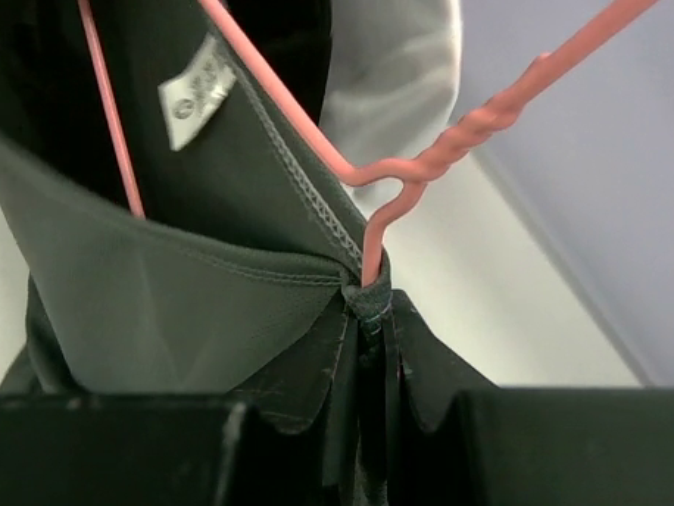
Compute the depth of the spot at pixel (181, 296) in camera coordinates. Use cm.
18 centimeters.
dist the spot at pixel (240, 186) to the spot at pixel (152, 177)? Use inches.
2 inches.
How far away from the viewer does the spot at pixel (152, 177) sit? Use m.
0.20 meters.
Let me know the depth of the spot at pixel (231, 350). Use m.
0.17 meters.
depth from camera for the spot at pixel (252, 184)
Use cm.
16 centimeters.
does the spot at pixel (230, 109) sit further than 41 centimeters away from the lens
No.
